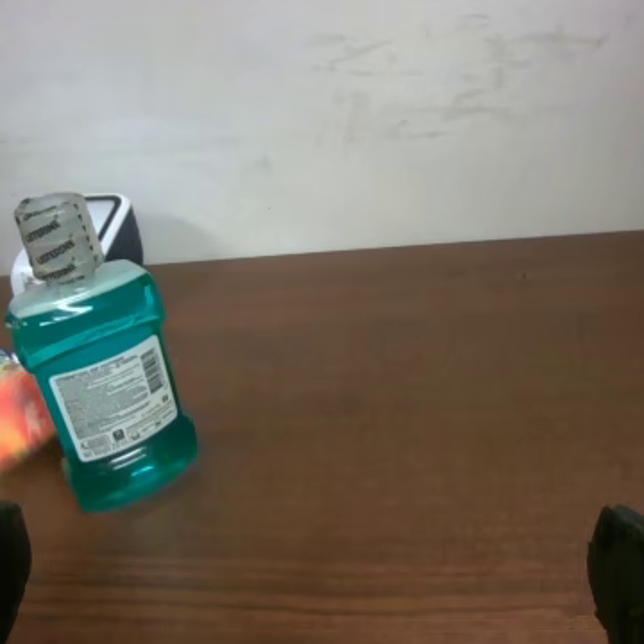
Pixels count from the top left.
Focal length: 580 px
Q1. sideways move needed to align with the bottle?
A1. Left by 10.7 centimetres.

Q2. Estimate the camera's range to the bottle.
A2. 28.0 centimetres.

